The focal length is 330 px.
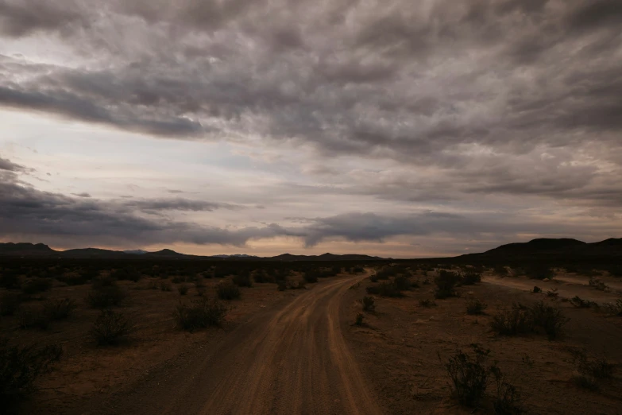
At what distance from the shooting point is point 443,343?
11.0 meters

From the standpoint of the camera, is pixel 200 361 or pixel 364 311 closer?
pixel 200 361

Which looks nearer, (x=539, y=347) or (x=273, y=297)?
(x=539, y=347)

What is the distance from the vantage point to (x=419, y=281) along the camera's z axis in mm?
34125

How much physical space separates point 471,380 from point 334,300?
15667 millimetres

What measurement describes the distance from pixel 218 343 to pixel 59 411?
5.04 m

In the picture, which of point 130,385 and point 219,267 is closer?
point 130,385

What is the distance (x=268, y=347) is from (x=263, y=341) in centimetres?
81

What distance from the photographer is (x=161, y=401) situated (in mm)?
6402

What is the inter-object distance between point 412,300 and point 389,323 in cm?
838

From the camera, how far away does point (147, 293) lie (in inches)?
915

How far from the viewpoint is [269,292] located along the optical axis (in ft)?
85.3

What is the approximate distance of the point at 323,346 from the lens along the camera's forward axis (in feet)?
33.9

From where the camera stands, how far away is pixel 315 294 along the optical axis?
24.6 metres

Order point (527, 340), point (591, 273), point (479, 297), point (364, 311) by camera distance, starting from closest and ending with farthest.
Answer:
point (527, 340) → point (364, 311) → point (479, 297) → point (591, 273)

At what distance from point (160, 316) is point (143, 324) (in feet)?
6.34

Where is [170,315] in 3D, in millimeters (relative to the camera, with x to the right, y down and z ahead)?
(-6537, 5004, 15414)

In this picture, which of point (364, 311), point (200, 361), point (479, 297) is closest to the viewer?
point (200, 361)

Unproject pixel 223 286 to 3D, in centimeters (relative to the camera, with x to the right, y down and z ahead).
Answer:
(-572, 517, 2169)

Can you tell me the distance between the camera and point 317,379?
293 inches

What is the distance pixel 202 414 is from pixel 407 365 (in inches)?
211

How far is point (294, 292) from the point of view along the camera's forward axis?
25.7 m

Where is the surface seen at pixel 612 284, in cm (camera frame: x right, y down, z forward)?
(2387, 606, 2622)
